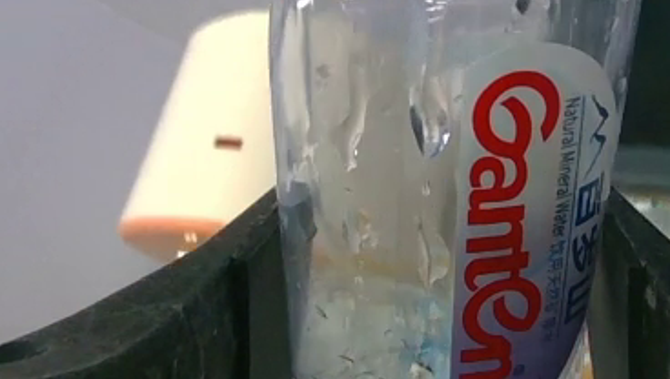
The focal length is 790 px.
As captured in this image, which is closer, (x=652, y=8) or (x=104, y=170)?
(x=652, y=8)

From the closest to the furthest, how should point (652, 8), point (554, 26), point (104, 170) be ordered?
point (554, 26)
point (652, 8)
point (104, 170)

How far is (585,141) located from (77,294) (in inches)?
37.54

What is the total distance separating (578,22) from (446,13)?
0.02 m

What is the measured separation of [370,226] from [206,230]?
1.488 feet

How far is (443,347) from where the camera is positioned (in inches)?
4.42

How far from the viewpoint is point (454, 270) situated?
107 millimetres

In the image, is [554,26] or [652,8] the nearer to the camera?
[554,26]

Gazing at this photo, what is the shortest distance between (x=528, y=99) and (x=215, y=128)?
49.4 cm

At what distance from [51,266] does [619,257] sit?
94.1 cm

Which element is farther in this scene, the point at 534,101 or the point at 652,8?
the point at 652,8

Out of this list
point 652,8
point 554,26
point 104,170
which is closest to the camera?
point 554,26

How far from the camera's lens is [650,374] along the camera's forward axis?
0.290 ft

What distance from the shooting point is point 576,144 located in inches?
4.00

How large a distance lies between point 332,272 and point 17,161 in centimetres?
90.8

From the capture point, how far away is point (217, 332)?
0.10 m

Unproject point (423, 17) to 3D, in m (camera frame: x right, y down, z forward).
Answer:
(0.011, -0.021, 0.095)

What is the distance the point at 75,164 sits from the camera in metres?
0.99

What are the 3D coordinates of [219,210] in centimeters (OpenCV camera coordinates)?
(-7.3, 1.2, 54.7)

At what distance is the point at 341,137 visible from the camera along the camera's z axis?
0.11 metres

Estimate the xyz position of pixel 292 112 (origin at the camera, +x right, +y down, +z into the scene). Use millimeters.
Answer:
(-6, -11, 112)

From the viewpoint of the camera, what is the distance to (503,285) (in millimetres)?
108

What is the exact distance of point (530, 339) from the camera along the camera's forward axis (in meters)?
0.11
